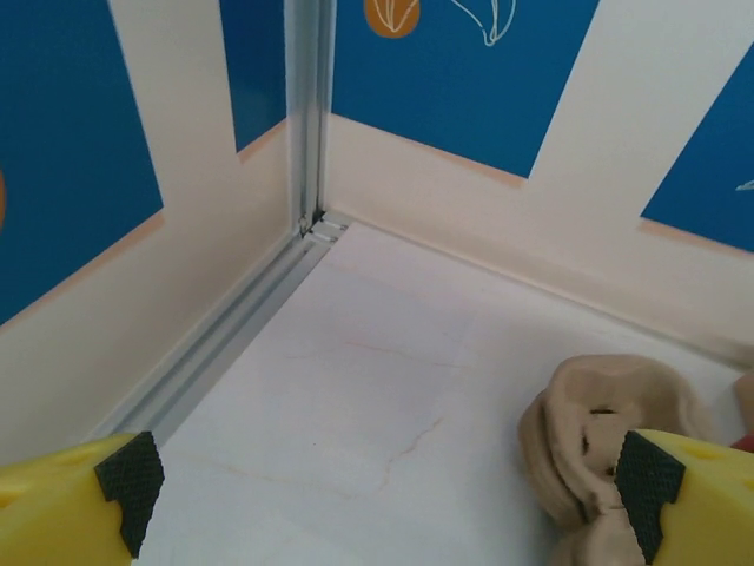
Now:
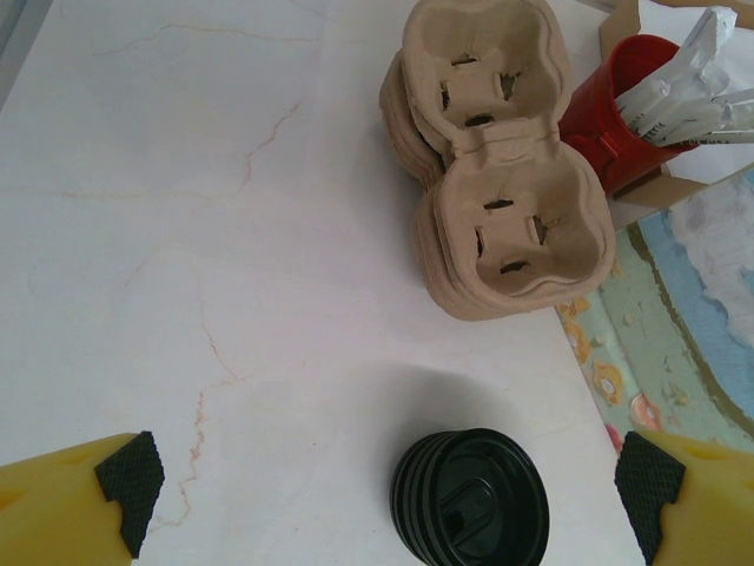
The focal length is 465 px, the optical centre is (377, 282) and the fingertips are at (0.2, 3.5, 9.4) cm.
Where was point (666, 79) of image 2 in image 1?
out of view
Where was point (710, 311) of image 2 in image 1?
out of view
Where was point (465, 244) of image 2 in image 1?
out of view
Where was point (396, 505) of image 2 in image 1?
out of view
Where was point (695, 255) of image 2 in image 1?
out of view
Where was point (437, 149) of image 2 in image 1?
[579, 496]
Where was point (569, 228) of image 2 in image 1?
out of view
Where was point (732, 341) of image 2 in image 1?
out of view
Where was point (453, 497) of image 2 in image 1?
out of view
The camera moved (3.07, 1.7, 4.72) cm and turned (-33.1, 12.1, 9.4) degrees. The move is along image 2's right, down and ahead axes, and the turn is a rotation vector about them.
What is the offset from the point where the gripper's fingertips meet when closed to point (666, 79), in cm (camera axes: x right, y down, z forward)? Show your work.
Same point in image 1: out of view, so can't triangulate
Depth by eye: about 24.6 cm
Right of the camera: about 15.5 cm
Down from the camera: about -10.9 cm
From the fingertips = (right, down, depth) - fingertips = (15.5, -10.9, 24.6) - (0.2, 3.5, 9.4) = (15.3, -14.4, 15.2) cm
Is that point where the fingertips would close? no
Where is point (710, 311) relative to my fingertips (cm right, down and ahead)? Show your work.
Same point in image 1: out of view, so can't triangulate
Depth by eye: about 26.0 cm
Right of the camera: about 18.9 cm
Down from the camera: about 1.7 cm
From the fingertips = (right, down, depth) - fingertips = (18.9, 1.7, 26.0) - (0.2, 3.5, 9.4) = (18.7, -1.8, 16.6) cm
Is that point where the fingertips would close? no
